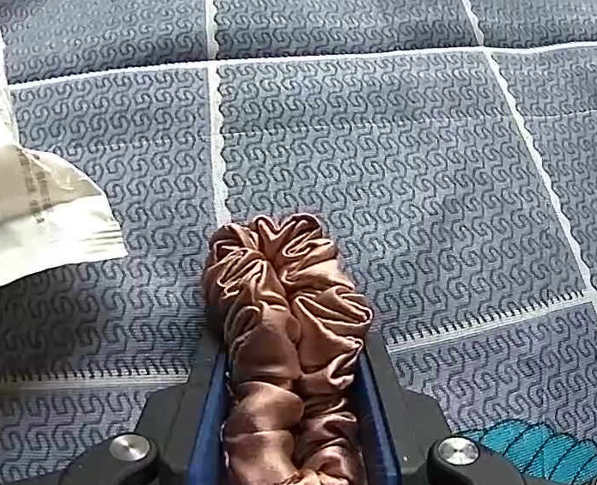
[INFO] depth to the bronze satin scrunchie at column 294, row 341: 11.2 cm
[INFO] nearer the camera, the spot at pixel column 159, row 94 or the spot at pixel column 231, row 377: the spot at pixel column 231, row 377
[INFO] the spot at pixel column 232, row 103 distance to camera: 16.5 cm
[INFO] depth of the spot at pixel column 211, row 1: 18.5 cm
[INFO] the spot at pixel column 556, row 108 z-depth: 17.8 cm
